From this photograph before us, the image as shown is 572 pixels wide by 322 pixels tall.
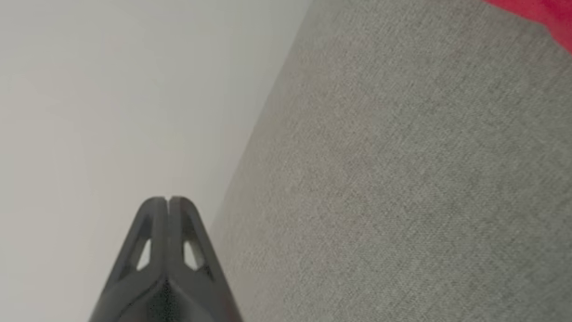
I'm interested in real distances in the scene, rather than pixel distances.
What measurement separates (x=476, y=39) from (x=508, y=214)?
69 mm

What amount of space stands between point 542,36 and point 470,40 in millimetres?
28

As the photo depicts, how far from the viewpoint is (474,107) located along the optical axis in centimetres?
18.8

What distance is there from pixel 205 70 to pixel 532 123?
1.576 ft

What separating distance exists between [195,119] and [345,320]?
44.9 cm

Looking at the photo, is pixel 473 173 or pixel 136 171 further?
pixel 136 171

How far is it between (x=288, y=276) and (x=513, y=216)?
0.140m

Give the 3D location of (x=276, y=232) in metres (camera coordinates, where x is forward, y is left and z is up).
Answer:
(0.311, 0.007, -0.047)

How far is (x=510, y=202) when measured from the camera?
16.8 cm

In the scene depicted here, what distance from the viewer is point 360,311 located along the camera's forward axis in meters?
0.215

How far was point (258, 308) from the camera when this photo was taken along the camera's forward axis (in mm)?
305

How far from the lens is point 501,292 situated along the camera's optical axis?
0.164m

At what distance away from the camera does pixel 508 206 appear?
0.168m

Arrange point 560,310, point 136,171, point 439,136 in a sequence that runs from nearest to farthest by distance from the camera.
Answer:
point 560,310
point 439,136
point 136,171

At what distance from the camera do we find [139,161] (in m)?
0.621

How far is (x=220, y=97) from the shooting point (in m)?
0.625

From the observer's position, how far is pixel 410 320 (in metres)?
0.191

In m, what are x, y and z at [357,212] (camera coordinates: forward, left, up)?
(0.234, -0.032, -0.024)

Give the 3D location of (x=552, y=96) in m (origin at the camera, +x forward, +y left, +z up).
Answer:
(0.165, -0.080, 0.020)

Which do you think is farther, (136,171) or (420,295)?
(136,171)

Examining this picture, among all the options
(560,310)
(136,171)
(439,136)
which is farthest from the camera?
(136,171)

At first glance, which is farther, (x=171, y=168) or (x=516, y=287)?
(x=171, y=168)

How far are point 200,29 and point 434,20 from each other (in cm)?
39.5
